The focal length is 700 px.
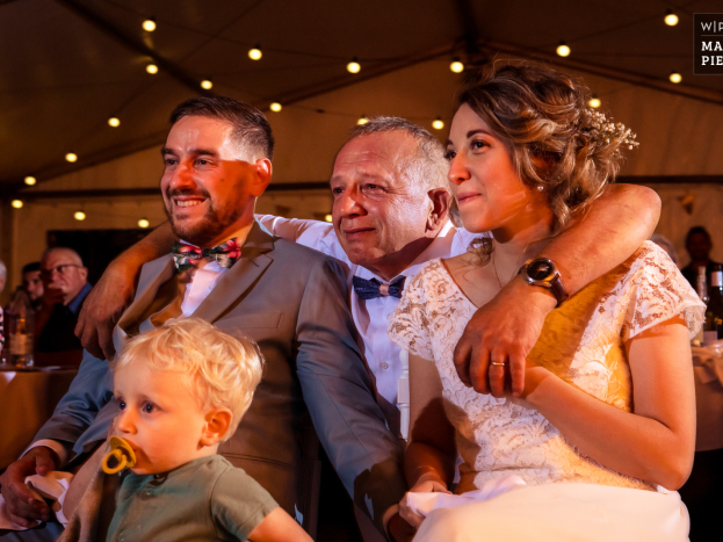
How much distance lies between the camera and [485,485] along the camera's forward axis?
1.29m

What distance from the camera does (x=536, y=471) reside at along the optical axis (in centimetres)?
137

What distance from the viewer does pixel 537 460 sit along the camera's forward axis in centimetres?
136

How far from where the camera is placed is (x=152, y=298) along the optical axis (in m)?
2.00

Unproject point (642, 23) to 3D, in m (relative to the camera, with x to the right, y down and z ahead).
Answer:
(3.32, -2.92, 8.26)

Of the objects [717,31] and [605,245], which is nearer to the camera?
[605,245]

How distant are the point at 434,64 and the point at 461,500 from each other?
10.3 meters

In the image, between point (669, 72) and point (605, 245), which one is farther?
point (669, 72)

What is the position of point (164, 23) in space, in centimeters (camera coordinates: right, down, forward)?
(-223, -279, 799)

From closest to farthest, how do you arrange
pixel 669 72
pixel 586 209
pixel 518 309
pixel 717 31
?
pixel 518 309, pixel 586 209, pixel 717 31, pixel 669 72

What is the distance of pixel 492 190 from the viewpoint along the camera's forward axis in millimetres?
1483

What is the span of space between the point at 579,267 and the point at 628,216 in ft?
0.69

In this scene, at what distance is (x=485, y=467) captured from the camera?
144 centimetres

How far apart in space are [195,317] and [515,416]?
801 mm

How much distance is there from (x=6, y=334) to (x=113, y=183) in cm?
640

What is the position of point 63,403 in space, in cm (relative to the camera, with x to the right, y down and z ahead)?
(-91, 40, 216)

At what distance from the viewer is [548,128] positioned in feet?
4.80

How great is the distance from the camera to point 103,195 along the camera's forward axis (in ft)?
38.1

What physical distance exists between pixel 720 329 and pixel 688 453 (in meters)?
3.10

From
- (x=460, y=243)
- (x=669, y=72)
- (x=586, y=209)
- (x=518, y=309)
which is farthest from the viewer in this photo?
(x=669, y=72)

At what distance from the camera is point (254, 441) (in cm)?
175

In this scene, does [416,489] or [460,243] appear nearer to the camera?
[416,489]

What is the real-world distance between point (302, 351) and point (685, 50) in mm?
8624
